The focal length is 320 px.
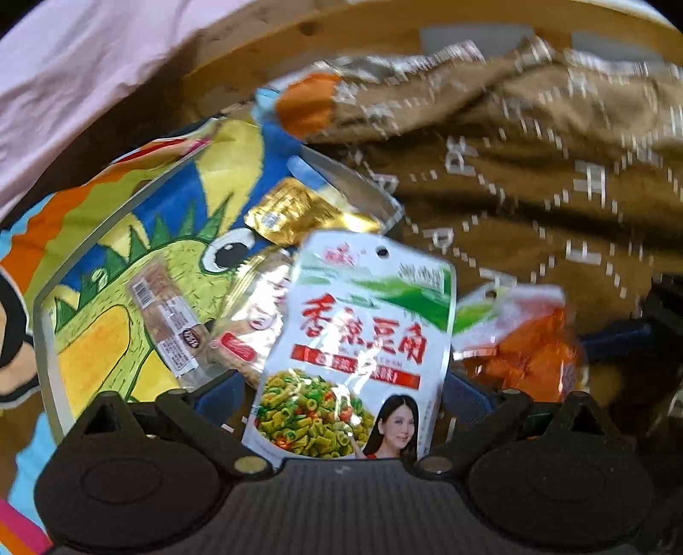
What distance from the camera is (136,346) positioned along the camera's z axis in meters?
0.240

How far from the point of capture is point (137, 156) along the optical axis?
1.231 feet

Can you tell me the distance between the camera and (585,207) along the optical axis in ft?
0.548

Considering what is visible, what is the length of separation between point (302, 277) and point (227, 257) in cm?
13.0

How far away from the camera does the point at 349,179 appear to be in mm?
261

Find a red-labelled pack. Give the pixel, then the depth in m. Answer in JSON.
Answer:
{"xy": [252, 325], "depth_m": 0.171}

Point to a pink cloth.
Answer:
(86, 86)

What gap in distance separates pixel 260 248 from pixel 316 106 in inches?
6.70

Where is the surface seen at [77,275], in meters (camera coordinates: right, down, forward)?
(-0.323, -0.025, 0.280)

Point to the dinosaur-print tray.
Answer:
(51, 299)

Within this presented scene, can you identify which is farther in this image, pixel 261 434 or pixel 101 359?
pixel 101 359

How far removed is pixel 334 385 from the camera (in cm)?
15.2

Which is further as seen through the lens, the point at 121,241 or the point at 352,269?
the point at 121,241

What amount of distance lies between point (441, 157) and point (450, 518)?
0.832 ft

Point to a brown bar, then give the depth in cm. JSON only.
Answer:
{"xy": [167, 316], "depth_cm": 21.3}

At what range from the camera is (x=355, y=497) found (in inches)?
2.02

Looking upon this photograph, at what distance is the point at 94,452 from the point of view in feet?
0.161

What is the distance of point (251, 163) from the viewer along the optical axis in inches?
12.94

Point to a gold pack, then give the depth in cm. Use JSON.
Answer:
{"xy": [295, 214], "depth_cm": 26.6}

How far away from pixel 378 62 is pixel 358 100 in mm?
68

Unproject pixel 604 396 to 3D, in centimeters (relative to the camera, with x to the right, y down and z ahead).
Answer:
(14.2, 5.4, 12.2)

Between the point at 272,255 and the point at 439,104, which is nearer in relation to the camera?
the point at 272,255
